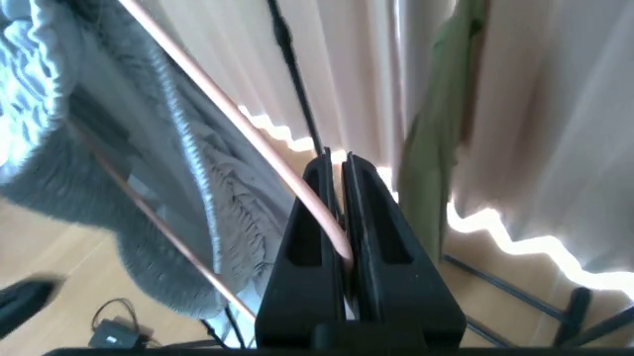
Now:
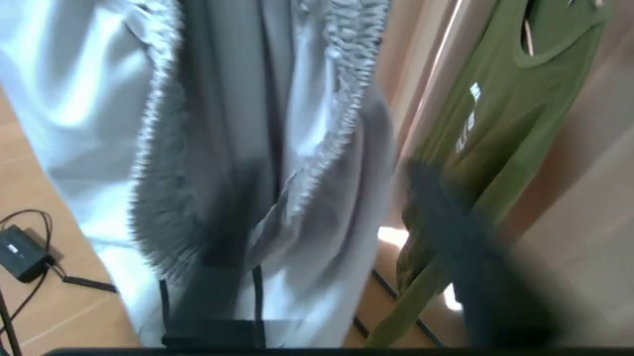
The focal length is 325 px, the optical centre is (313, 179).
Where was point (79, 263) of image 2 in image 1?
[168, 330]
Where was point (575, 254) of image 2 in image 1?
[604, 170]
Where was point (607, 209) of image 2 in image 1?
[616, 121]
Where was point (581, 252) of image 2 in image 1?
[609, 167]
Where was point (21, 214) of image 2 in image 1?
[105, 307]
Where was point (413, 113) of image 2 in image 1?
[397, 91]
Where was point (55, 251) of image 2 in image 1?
[145, 328]
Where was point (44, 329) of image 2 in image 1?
out of view
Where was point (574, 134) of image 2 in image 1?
[553, 66]
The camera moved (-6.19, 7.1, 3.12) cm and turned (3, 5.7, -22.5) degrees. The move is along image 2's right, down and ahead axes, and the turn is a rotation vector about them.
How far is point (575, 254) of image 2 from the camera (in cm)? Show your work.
In image 1: (604, 170)
Lens distortion: small
With the camera's turn undone = (604, 170) rotated by (-3, -5.7, 22.5) degrees = (533, 285)
Shift in x = 533 − 575 = -42 px
Pixels from centre = 533 − 313 = 220 px
Depth = (focal length × move right − pixels from centre × move ahead) ÷ shift = (325 × (-6.19) − 220 × 3.12) ÷ (-42) = (-2011.75 − 686.4) ÷ (-42) = -2698.15 ÷ (-42) = 64.2 cm
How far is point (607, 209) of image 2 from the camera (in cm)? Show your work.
In image 1: (616, 121)
Lens distortion: small
With the camera's turn undone = (616, 121) rotated by (-3, -5.7, 22.5) degrees = (557, 246)
Shift in x = 557 − 607 = -50 px
Pixels from centre = 557 − 313 = 244 px
Depth = (focal length × move right − pixels from centre × move ahead) ÷ shift = (325 × (-6.19) − 244 × 3.12) ÷ (-50) = (-2011.75 − 761.28) ÷ (-50) = -2773.03 ÷ (-50) = 55.5 cm
